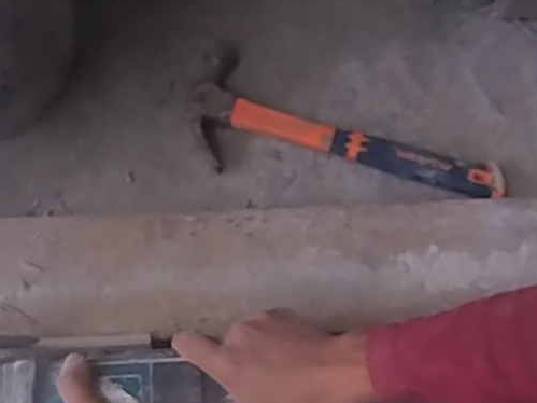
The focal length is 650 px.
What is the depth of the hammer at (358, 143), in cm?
67.3
